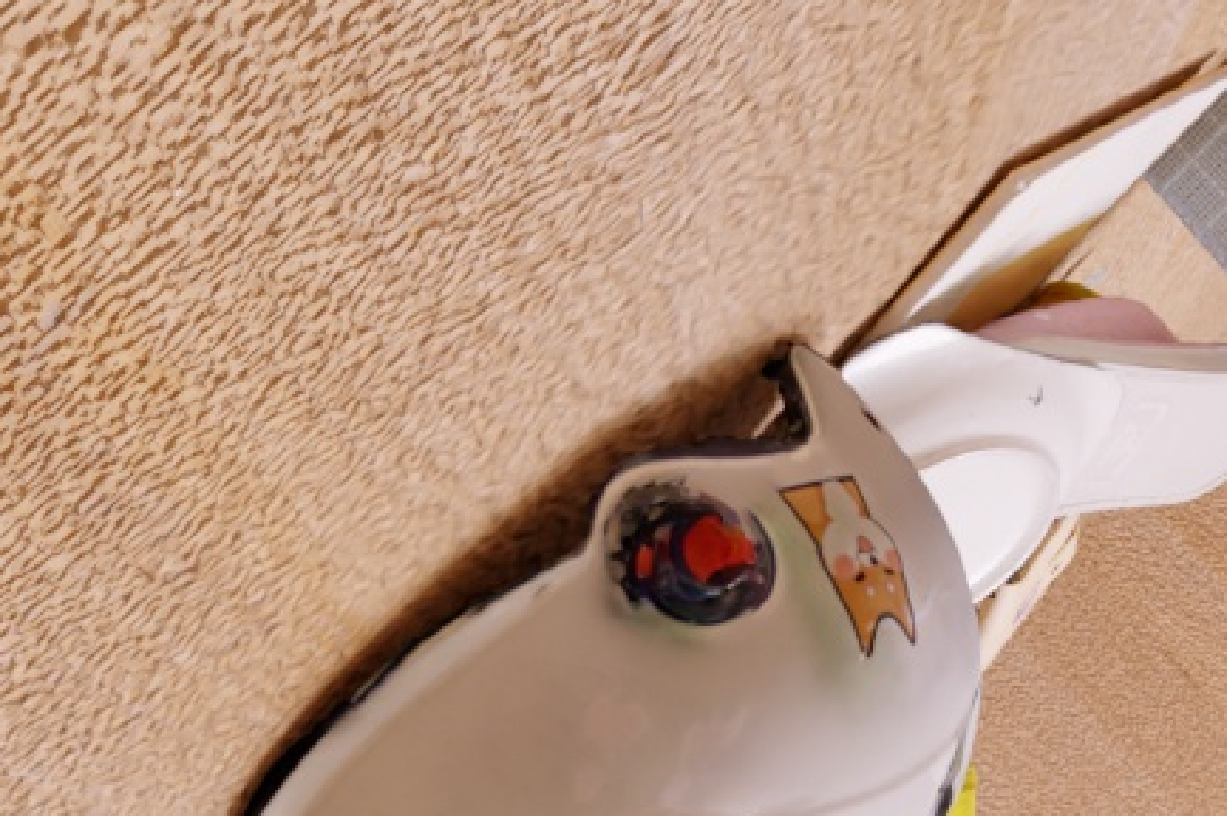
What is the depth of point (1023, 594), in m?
1.408
